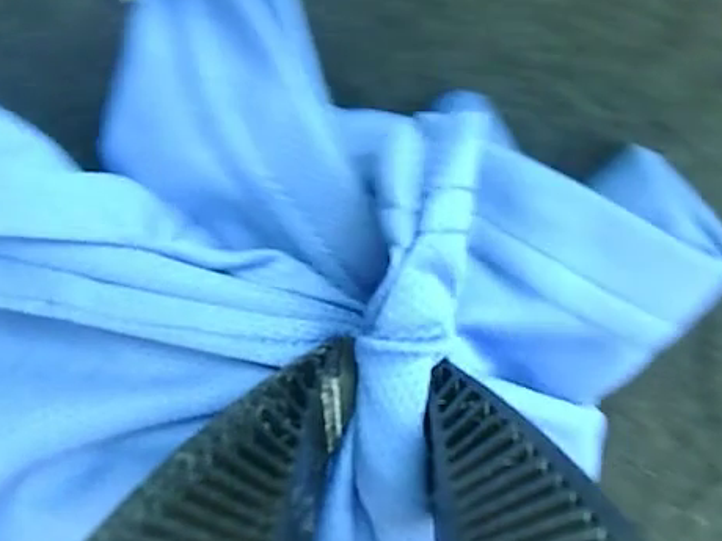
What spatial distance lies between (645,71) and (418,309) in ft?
0.225

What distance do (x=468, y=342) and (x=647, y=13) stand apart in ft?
0.242

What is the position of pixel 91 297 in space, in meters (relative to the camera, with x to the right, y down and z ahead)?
(-0.051, 0.005, 0.137)

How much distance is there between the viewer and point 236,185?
0.135 metres

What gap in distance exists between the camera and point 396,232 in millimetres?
129

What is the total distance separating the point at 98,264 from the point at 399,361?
0.060 m

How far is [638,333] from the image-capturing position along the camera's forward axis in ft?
0.436

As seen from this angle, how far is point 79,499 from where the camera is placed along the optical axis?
0.474 feet

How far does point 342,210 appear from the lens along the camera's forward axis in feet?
0.437

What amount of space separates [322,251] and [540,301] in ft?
0.139

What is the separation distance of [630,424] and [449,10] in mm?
101

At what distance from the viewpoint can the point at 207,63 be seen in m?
0.131

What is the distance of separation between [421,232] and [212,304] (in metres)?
0.042

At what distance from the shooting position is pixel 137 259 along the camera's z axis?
0.136 meters

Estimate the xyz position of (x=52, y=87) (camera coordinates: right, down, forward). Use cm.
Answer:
(-6.2, -3.7, 14.7)

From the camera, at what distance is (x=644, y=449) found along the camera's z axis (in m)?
0.165

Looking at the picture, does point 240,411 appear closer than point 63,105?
Yes

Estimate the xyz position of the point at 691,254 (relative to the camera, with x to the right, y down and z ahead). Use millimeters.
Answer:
(61, -3, 130)

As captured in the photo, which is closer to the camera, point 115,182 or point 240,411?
point 240,411

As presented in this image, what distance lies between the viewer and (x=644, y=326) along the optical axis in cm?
13.3
